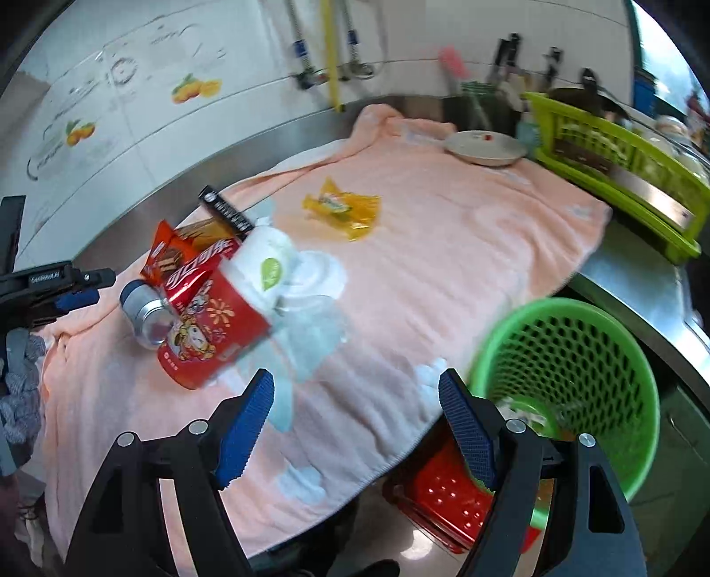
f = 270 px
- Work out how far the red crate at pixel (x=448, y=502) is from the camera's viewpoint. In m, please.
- Roughly 0.345 m.
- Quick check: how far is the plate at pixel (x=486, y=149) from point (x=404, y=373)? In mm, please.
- ~532 mm
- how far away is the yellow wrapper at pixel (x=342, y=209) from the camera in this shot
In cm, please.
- Estimated at 33.3 cm.
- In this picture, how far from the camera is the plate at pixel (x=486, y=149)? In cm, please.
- Approximately 47.7 cm.
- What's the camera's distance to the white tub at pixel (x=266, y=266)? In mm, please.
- I'd say 235 mm.
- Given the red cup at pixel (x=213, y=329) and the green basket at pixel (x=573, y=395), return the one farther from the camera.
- Probably the green basket.
